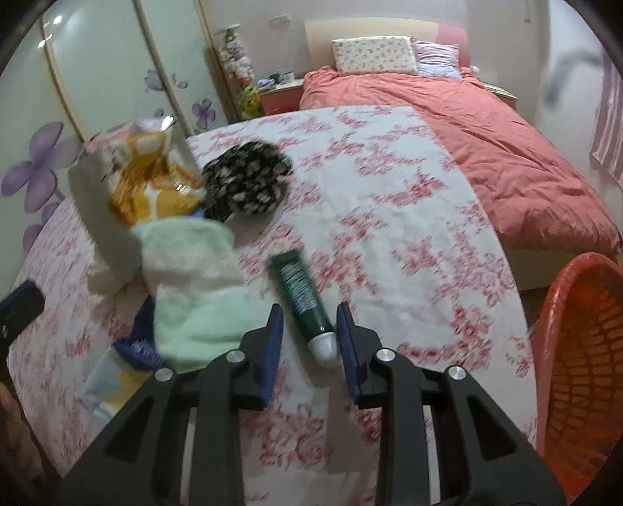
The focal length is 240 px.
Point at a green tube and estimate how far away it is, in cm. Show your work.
Position in the image: (300, 288)
Edge pixels: (294, 315), (321, 303)
Apparent size = sqrt((321 - 294)^2 + (315 - 303)^2) = 30 px
True size ≈ 1.6 cm
Depth = focal length * true size / apparent size = 240 * 1.6 / 30 = 12.8 cm
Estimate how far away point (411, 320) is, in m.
0.121
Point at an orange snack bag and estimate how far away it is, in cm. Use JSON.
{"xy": [152, 182], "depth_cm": 14.1}
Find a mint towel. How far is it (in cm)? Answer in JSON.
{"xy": [191, 292], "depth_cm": 12.0}
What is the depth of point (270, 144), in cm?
17.0
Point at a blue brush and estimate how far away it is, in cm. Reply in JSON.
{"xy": [136, 346], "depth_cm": 10.1}
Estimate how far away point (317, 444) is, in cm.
8.9
